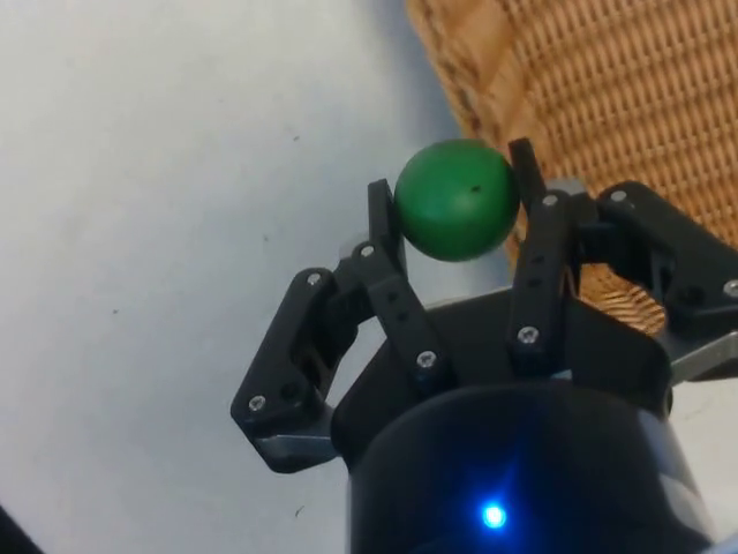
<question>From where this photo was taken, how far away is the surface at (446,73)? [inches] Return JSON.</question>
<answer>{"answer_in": 12}</answer>
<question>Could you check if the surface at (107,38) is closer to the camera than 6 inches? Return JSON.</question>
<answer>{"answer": false}</answer>
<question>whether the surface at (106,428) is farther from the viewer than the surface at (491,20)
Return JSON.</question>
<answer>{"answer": true}</answer>
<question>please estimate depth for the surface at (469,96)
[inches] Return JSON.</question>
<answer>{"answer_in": 12}</answer>
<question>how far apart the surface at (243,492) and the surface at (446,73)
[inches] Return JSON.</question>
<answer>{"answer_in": 15}</answer>
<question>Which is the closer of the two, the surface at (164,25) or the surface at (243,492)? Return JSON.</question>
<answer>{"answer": "surface at (164,25)"}</answer>
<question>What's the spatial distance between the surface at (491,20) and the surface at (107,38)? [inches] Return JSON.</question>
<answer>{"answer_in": 7}</answer>
